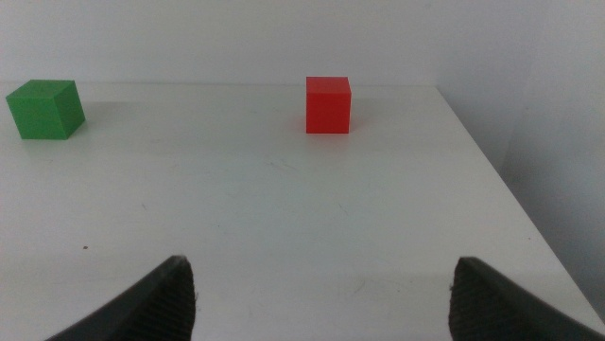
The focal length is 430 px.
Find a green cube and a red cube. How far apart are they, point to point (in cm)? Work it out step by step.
Green cube: pixel (44, 108), depth ≈ 46.1 cm
Red cube: pixel (329, 104), depth ≈ 47.4 cm
Offset across the image ≈ 30.7 cm
Depth offset = 47.4 − 46.1 = 1.3 cm
Distance = √(offset across the image² + depth offset²) = √(30.7² + 1.3²) = 30.7 cm
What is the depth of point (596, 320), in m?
0.276
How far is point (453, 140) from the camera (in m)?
0.486
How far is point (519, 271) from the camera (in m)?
0.313
